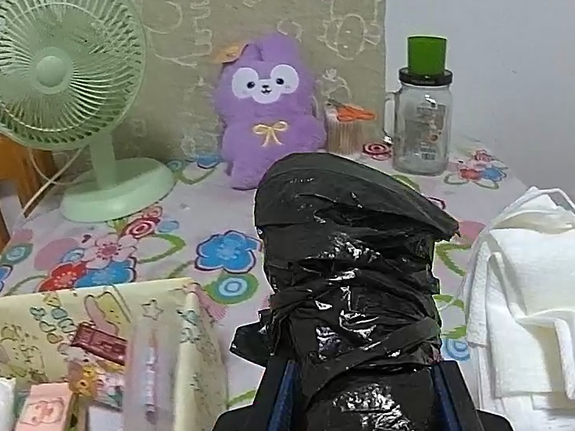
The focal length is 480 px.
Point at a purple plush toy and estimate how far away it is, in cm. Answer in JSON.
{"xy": [265, 94], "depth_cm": 60.5}
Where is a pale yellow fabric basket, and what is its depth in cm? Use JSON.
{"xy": [12, 337], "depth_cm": 27.7}
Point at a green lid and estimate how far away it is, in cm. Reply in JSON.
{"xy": [425, 52], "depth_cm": 58.0}
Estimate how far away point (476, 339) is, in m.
0.146
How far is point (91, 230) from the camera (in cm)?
54.1
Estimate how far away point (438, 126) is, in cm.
62.8
